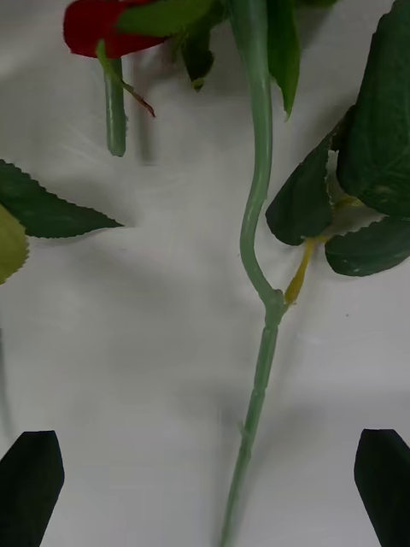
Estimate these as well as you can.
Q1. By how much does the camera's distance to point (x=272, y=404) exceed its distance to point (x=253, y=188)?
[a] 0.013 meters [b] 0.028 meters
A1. b

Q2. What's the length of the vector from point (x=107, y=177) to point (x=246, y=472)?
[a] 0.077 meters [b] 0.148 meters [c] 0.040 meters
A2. b

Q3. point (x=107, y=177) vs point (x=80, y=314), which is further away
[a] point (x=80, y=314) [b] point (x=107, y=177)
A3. a

